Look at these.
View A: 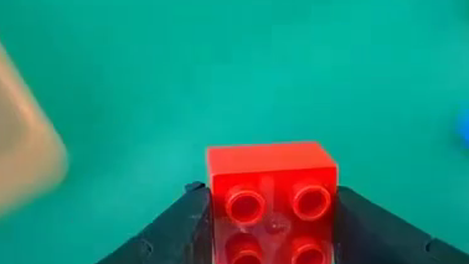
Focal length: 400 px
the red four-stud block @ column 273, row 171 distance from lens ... 9.8 centimeters
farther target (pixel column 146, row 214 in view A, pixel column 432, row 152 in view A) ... Pixel column 432, row 152 in view A
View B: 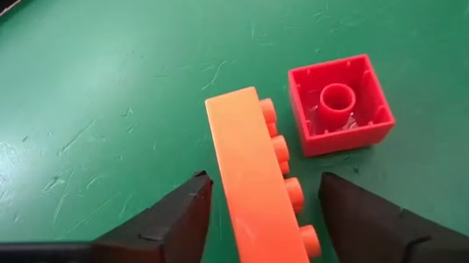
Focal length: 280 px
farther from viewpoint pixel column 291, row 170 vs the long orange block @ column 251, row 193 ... Pixel column 291, row 170
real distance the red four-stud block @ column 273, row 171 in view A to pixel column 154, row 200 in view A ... 23.8 centimeters
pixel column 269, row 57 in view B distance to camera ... 15.7 centimeters
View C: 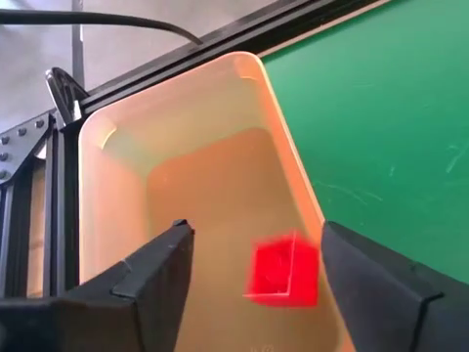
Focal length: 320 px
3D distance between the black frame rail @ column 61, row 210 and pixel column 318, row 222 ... 21.9 centimeters
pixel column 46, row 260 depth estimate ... 26.0 centimeters
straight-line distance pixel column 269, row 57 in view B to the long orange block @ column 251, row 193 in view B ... 8.7 centimeters
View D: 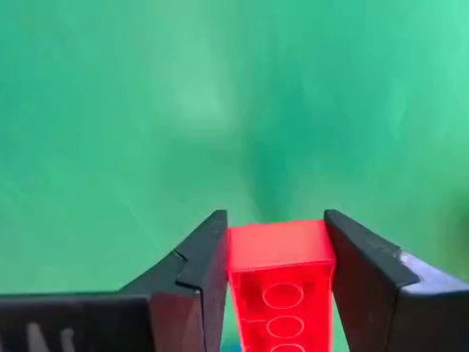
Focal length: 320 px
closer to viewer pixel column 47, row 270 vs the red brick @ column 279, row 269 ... The red brick @ column 279, row 269
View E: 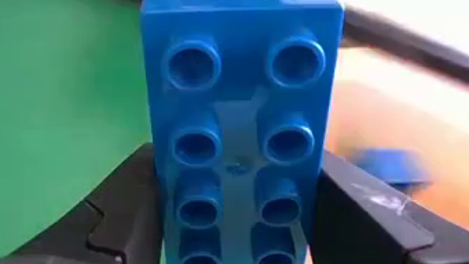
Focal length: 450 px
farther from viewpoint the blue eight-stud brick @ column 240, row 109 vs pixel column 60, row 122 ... Pixel column 60, row 122
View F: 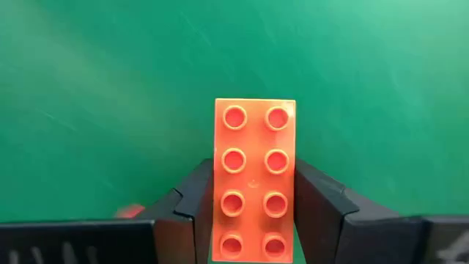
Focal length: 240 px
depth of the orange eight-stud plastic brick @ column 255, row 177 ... 9.4 centimeters
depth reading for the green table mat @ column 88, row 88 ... 15.0 centimeters
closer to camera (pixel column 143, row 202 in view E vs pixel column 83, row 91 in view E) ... Pixel column 143, row 202 in view E
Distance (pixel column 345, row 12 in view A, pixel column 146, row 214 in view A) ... 26.5 centimeters
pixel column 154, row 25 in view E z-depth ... 6.8 centimeters
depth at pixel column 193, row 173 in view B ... 13.7 centimeters
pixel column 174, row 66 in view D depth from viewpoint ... 16.5 centimeters
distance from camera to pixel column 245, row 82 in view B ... 15.3 centimeters
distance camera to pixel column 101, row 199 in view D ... 18.4 centimeters
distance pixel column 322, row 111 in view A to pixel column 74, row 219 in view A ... 23.4 centimeters
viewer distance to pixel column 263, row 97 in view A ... 35.8 centimeters
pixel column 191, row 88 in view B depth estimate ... 15.8 centimeters
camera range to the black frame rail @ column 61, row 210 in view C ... 27.5 centimeters
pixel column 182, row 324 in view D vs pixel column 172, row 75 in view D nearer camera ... Pixel column 182, row 324 in view D
